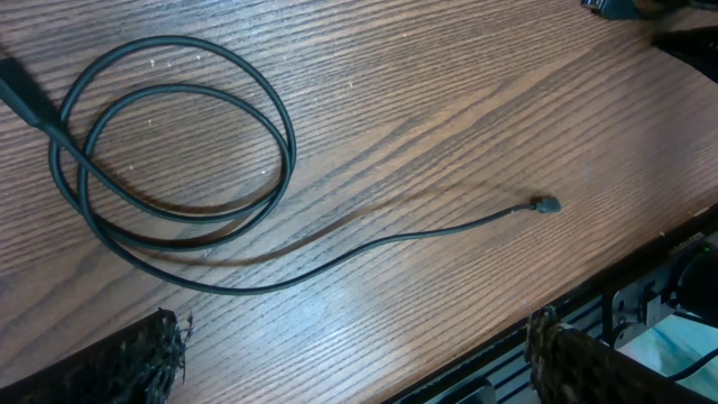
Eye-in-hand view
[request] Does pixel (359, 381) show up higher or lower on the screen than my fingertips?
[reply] In the frame, pixel (359, 381) appears lower than the fingertips.
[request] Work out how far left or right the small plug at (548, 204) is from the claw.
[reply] From here, 14.5 centimetres to the right.
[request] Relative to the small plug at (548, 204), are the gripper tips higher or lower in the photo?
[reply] In the photo, the gripper tips appear lower than the small plug at (548, 204).
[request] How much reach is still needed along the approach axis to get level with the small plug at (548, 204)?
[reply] Roughly 18.0 centimetres ahead of the tips.
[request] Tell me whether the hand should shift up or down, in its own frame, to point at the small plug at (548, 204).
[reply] The gripper should go down.
